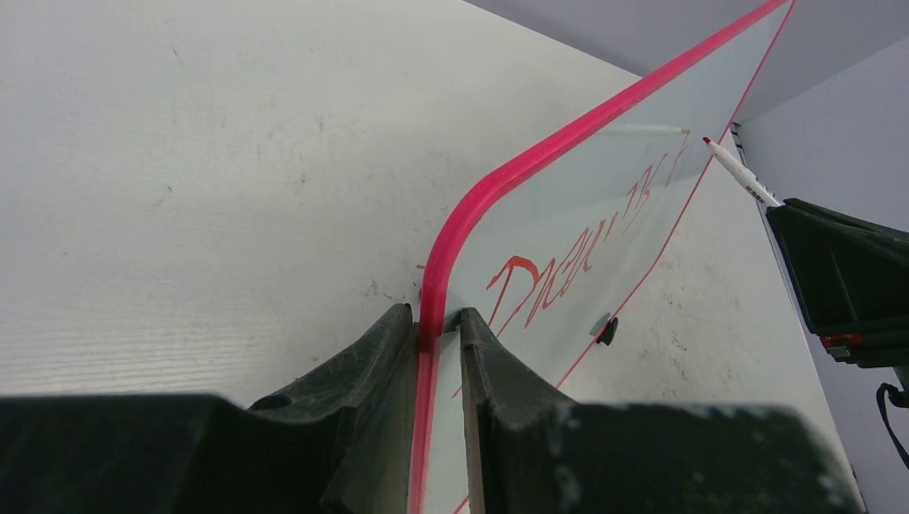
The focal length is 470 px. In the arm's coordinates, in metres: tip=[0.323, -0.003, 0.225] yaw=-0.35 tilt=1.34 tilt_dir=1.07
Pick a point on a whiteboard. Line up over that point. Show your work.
Whiteboard: pixel (553, 236)
Going straight down, the gripper lands at: (436, 315)
Gap right in the image ≈ 0.050 m
Gap up in the image ≈ 0.039 m
Image right, in the arm's axes = (cos(yaw), sin(yaw)) = (cos(-0.35), sin(-0.35)) = (0.939, -0.343)
Image up, in the arm's axes = (-sin(yaw), cos(yaw)) = (0.343, 0.939)
Move = gap right · image right + gap up · image up = 0.050 · (0.939, -0.343) + 0.039 · (0.343, 0.939) = (0.060, 0.019) m
Goal = tip + move = (0.323, -0.003) + (0.060, 0.019) = (0.383, 0.016) m
Length of the move = √(0.060² + 0.019²) = 0.063 m
Lined up before the move (within 0.02 m)? 0.063 ≥ 0.02, so no
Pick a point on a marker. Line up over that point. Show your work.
Marker: pixel (759, 187)
Going straight down, the gripper lands at: (436, 315)
Gap right in the image ≈ 0.236 m
Gap up in the image ≈ 0.124 m
Image right, in the arm's axes = (cos(yaw), sin(yaw)) = (cos(-0.35), sin(-0.35)) = (0.939, -0.343)
Image up, in the arm's axes = (-sin(yaw), cos(yaw)) = (0.343, 0.939)
Move = gap right · image right + gap up · image up = 0.236 · (0.939, -0.343) + 0.124 · (0.343, 0.939) = (0.264, 0.035) m
Goal = tip + move = (0.323, -0.003) + (0.264, 0.035) = (0.587, 0.032) m
Length of the move = √(0.264² + 0.035²) = 0.266 m
Lined up before the move (within 0.02 m)? 0.266 ≥ 0.02, so no
